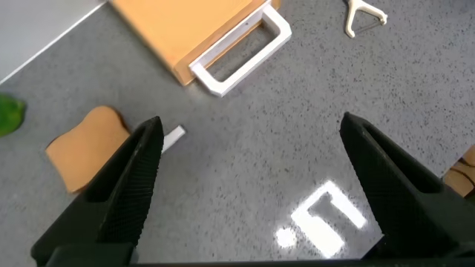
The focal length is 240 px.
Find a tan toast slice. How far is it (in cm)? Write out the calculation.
Location: (82, 148)
Endpoints: (58, 172), (122, 121)
Apparent size = sqrt((122 - 58)^2 + (172 - 121)^2) = 82 px
Physical size: about 11.3 cm
Depth = focal length * physical size / apparent size = 240 * 11.3 / 82 = 33.1 cm
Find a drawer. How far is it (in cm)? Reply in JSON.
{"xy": [185, 30], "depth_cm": 30.5}
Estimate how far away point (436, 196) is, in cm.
7.1
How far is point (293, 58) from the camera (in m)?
0.37
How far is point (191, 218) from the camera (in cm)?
34.0
